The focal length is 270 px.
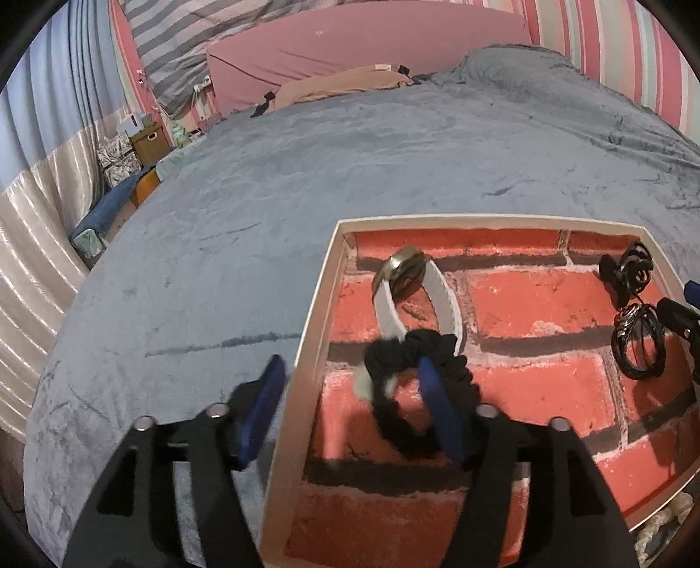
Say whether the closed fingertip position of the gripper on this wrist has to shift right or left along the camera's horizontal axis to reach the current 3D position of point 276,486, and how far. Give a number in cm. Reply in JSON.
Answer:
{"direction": "left", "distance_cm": 3.5}

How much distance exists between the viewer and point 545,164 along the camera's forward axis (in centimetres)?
30.9

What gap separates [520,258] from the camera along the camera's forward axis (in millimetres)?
199

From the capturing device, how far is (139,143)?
1.149 m

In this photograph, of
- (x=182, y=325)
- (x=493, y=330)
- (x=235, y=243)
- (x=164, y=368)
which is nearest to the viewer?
(x=493, y=330)

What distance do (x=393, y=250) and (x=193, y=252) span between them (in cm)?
24.6

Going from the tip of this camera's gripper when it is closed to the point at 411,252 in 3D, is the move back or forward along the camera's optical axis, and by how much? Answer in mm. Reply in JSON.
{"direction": "forward", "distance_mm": 41}

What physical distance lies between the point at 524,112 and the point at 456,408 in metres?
0.835

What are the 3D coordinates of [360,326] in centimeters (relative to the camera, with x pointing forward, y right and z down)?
(18.7, 0.6, 2.8)

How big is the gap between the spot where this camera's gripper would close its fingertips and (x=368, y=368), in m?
0.021

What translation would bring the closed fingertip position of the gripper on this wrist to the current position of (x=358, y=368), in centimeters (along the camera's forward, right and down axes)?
(3.4, 0.5, 1.7)

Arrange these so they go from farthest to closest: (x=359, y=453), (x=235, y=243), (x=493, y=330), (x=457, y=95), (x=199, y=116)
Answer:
1. (x=199, y=116)
2. (x=457, y=95)
3. (x=235, y=243)
4. (x=493, y=330)
5. (x=359, y=453)

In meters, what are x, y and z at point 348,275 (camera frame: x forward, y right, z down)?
(0.220, -0.002, -0.009)

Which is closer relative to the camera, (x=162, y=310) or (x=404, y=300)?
(x=404, y=300)

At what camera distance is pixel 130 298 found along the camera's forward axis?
0.263 meters

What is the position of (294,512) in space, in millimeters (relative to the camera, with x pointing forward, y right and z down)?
(104, -31, 121)

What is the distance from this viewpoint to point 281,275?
0.237 m

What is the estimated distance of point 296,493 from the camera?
112 mm

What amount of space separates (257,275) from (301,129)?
52.2cm

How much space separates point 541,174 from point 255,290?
394mm

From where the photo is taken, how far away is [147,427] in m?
0.056

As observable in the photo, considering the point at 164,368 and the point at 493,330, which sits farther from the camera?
the point at 164,368

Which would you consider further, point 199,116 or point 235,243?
point 199,116

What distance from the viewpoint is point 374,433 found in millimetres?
135

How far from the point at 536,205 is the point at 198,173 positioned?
2.209 ft

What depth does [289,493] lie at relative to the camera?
0.105 metres

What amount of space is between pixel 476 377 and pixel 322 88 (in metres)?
1.332
